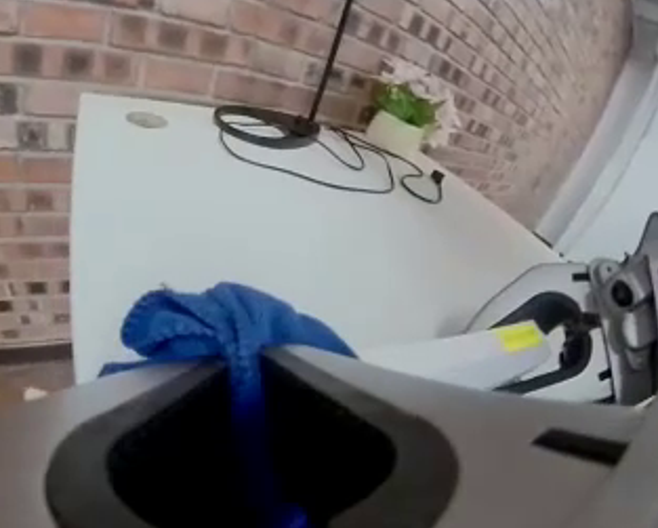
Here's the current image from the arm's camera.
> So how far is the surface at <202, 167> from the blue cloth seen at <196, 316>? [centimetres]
25.5 centimetres.
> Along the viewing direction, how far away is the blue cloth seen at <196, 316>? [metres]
0.109 metres.
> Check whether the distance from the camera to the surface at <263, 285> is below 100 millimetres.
No.
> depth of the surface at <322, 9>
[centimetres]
45.3 centimetres.
